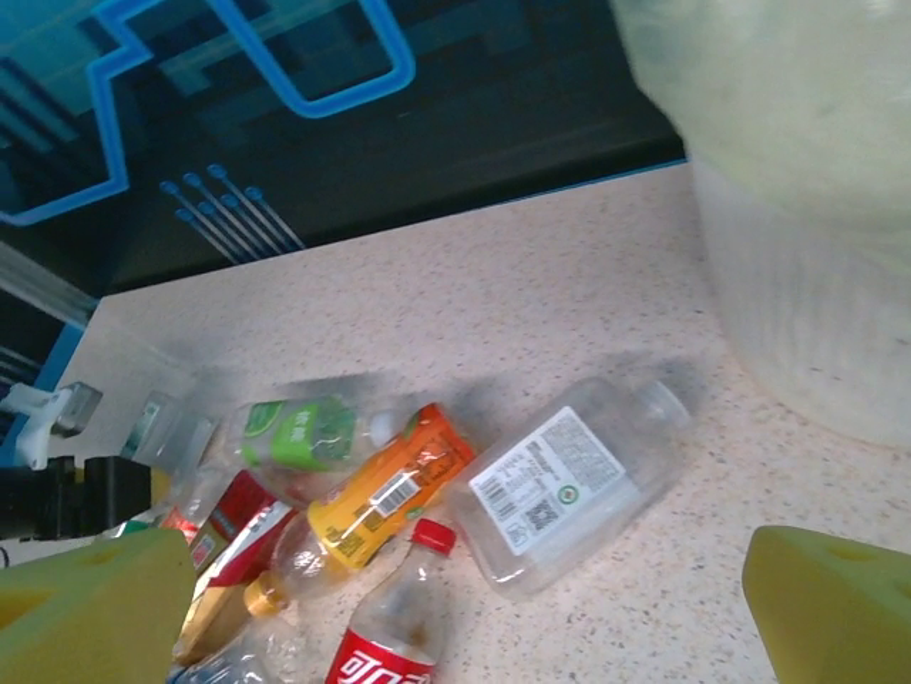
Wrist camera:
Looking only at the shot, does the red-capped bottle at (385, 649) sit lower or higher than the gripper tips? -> lower
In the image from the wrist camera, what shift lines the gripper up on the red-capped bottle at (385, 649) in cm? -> left 4.6 cm; down 23.7 cm
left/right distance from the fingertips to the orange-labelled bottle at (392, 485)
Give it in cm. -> left 4.8 cm
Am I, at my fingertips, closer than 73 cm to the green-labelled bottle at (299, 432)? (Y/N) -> Y
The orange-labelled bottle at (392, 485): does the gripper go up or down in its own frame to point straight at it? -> down
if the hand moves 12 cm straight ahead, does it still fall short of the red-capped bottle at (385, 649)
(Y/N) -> Y
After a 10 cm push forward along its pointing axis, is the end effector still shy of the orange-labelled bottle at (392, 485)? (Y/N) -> Y
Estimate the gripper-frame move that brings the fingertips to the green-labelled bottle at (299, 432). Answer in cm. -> left 13.0 cm; down 18.7 cm; forward 30.4 cm
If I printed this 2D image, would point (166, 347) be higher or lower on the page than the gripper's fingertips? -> higher
